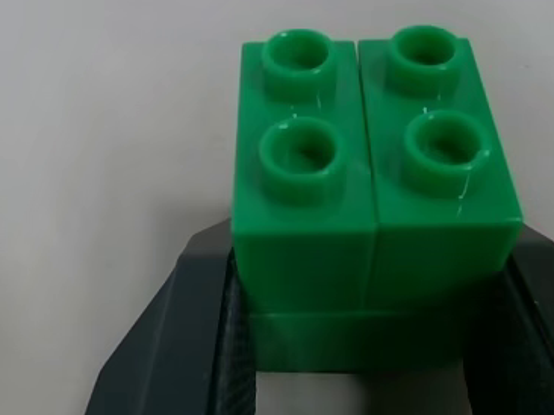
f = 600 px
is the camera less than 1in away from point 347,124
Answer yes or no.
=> No
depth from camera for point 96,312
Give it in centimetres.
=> Maybe 9.6cm.
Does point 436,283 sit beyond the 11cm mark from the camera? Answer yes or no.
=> No
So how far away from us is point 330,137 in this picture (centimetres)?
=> I'd estimate 7.0cm.
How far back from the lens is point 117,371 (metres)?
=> It's roughly 0.066m from the lens.
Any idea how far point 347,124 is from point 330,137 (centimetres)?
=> Best guess: 0.7cm.
